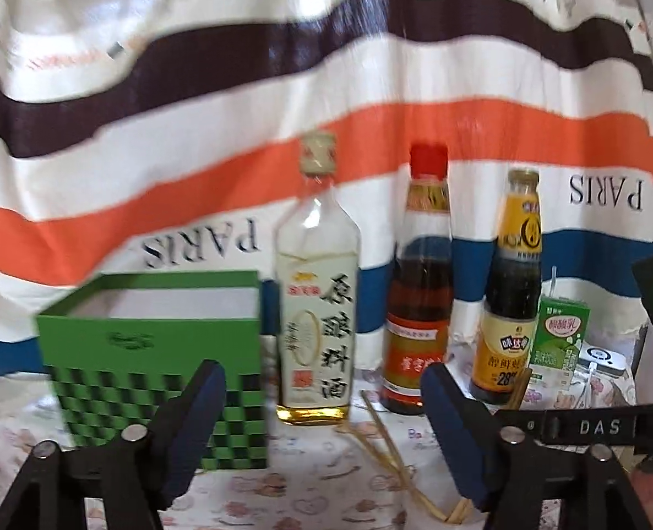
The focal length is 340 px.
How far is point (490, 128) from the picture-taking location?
0.282 meters

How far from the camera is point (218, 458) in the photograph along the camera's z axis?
22.1 cm

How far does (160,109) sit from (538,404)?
474mm

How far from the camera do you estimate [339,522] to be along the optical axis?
0.285 meters

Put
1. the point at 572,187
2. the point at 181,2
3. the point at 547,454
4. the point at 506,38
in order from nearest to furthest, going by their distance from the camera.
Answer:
the point at 547,454, the point at 181,2, the point at 506,38, the point at 572,187

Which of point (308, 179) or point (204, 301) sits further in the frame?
point (204, 301)

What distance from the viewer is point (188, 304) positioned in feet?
1.013

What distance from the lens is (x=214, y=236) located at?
13.20 inches

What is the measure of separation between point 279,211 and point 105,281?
0.198m

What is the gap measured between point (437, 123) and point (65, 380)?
0.404 m

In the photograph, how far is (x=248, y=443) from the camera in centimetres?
22.2

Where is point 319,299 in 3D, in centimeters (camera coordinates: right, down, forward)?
(-0.6, 2.7, 26.5)

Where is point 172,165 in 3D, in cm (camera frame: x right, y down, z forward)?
(-12.9, -8.4, 25.5)

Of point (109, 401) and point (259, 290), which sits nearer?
point (109, 401)

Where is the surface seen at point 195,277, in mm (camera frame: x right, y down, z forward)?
(-131, 12, 321)

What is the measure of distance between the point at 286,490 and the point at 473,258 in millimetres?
290

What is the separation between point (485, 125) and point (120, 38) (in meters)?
0.370

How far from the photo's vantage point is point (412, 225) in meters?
0.290

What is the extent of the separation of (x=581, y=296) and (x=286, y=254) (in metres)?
0.376

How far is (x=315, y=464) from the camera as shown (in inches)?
10.37

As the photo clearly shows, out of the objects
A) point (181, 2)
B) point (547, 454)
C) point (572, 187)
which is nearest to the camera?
point (547, 454)

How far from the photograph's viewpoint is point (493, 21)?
24.9cm

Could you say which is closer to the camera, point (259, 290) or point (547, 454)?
point (547, 454)
